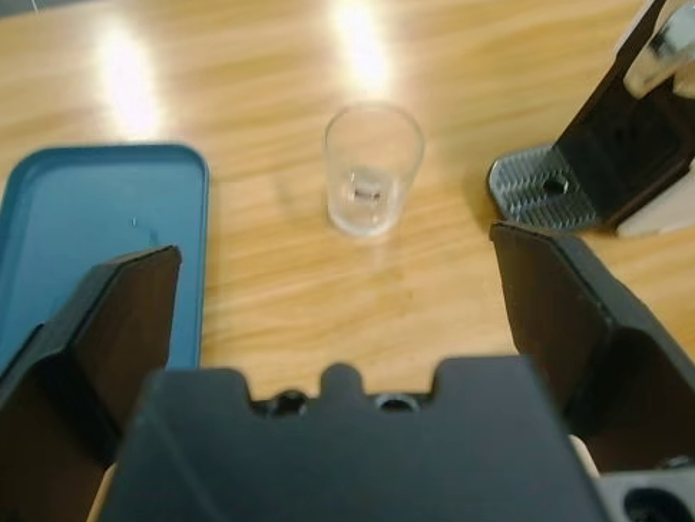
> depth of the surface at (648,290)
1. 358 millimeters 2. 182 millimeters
1. 358 millimeters
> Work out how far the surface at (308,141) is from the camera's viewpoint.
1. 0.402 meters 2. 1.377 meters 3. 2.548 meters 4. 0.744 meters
1. 0.402 meters
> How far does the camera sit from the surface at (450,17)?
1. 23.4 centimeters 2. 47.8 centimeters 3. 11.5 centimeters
2. 47.8 centimeters
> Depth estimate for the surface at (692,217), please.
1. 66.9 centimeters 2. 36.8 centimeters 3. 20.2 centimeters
2. 36.8 centimeters
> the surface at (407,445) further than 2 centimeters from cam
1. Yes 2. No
1. Yes
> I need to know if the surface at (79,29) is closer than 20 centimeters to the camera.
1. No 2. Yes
1. No
